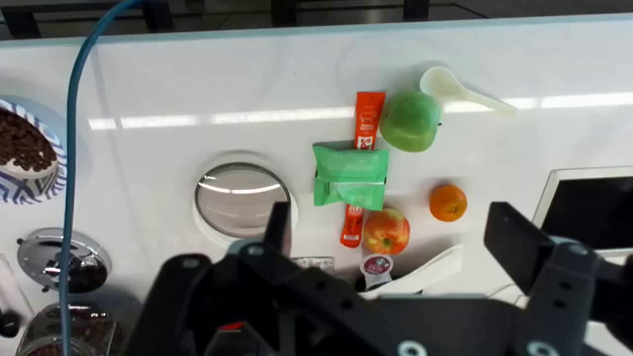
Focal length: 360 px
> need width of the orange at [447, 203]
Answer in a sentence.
That'd be about 5.4 cm.
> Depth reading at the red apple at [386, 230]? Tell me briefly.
About 53.9 cm from the camera.
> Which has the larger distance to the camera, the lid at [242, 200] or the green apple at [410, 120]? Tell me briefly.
Farther: the lid
